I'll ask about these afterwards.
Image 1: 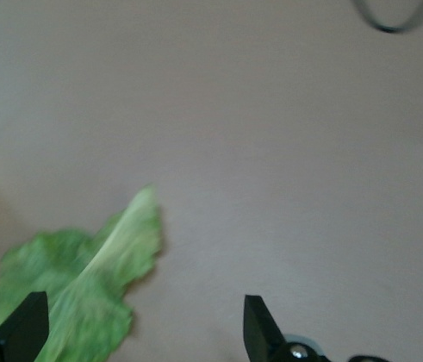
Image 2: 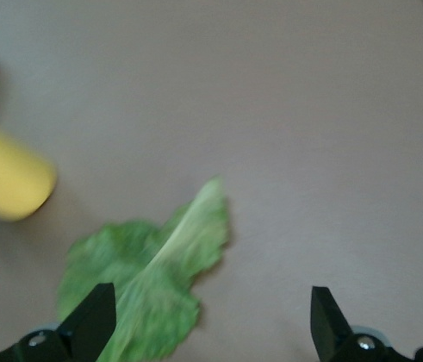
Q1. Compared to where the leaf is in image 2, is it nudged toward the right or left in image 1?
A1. left

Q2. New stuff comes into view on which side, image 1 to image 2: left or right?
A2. left

